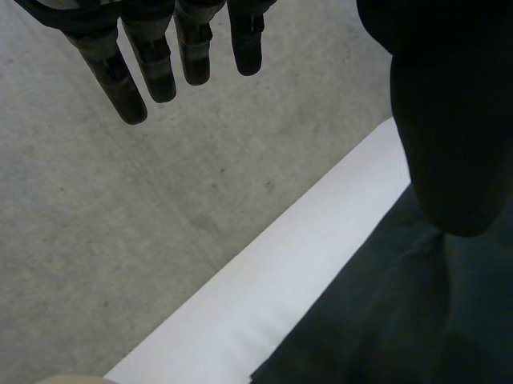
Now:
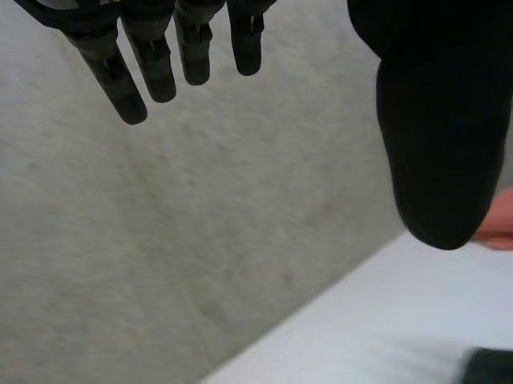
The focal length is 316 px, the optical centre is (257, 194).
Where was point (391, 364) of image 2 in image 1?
[362, 227]
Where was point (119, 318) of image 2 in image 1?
[118, 239]
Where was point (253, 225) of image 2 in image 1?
[229, 139]
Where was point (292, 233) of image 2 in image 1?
[268, 142]
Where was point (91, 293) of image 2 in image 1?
[87, 221]
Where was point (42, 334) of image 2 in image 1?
[51, 262]
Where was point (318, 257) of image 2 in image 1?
[297, 161]
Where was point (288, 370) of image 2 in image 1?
[277, 254]
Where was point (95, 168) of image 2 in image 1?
[60, 102]
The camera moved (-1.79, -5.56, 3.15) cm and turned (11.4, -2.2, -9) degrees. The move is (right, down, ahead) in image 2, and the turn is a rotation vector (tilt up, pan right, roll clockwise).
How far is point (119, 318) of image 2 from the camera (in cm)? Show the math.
Match in image 1: (118, 239)
Lens distortion: small
Without the rotation = (118, 239) rotated by (-11.4, 2.2, 9) degrees = (116, 282)
Parallax in y = 282 - 318 = -36 px
Pixels from centre = 282 - 194 = 88 px
Depth = (focal length * move down - pixels from centre * move ahead) / parallax = (316 * (-5.56) - 88 * 3.15) / (-36) = (-1756.96 - 277.2) / (-36) = -2034.16 / (-36) = 56.5 cm
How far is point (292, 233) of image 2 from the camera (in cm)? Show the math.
Match in image 1: (268, 142)
Lens distortion: small
Without the rotation = (268, 142) rotated by (-11.4, 2.2, 9) degrees = (283, 208)
Parallax in y = 208 - 233 = -25 px
Pixels from centre = 208 - 194 = 14 px
Depth = (focal length * move down - pixels from centre * move ahead) / parallax = (316 * (-5.56) - 14 * 3.15) / (-25) = (-1756.96 - 44.1) / (-25) = -1801.06 / (-25) = 72.0 cm
